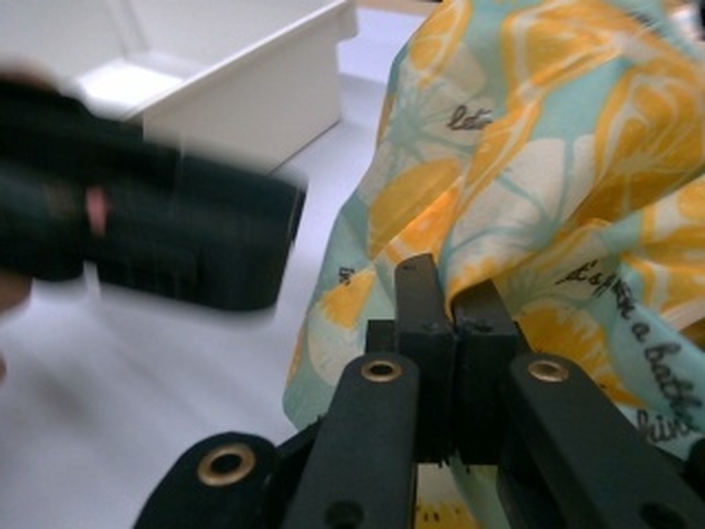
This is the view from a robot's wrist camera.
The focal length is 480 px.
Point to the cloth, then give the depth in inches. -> [615, 144], 4 inches
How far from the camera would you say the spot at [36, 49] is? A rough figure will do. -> around 17 inches
